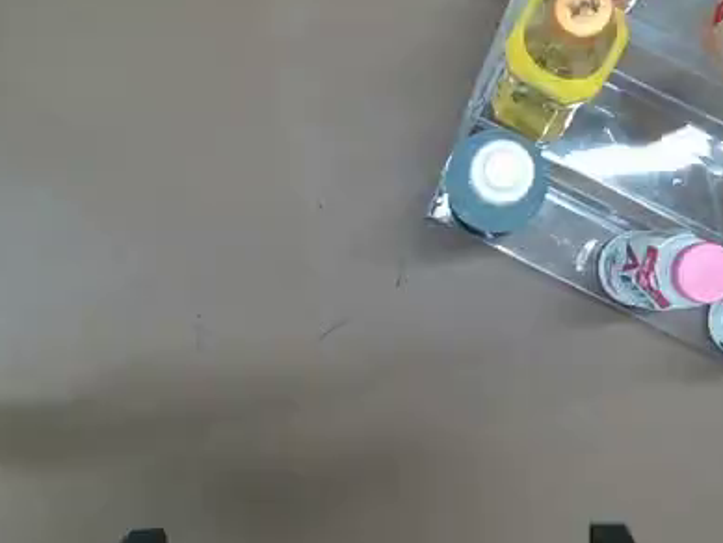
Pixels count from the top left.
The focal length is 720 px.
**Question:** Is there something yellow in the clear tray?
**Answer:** Yes, there is a yellow bottle in the clear tray.

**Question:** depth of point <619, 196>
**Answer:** Relative to the camera, point <619, 196> sits at a depth of 56.8 centimeters.

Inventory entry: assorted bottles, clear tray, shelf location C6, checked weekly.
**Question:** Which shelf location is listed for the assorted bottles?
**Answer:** The shelf location listed is C6.

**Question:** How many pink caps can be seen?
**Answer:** Just one

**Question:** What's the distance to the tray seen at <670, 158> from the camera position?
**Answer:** The tray seen at <670, 158> sits 57.8 centimeters from the camera.

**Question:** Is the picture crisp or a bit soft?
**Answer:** A bit soft and blurry

